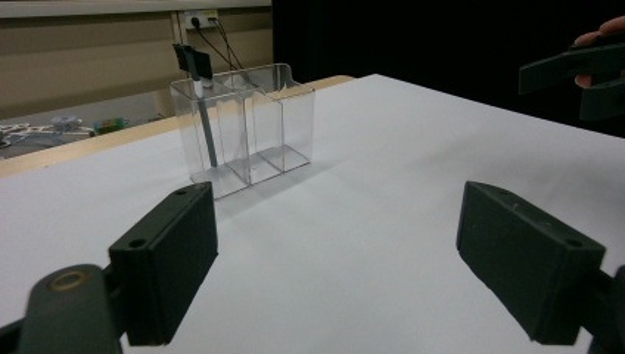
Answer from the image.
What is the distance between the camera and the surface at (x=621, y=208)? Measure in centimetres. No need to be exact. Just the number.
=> 32
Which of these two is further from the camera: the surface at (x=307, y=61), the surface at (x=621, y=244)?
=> surface at (x=307, y=61)
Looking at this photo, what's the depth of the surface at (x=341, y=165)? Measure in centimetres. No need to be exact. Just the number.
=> 37
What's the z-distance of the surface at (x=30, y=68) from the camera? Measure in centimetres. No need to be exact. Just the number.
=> 126
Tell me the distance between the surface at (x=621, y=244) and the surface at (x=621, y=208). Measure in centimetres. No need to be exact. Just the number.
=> 6
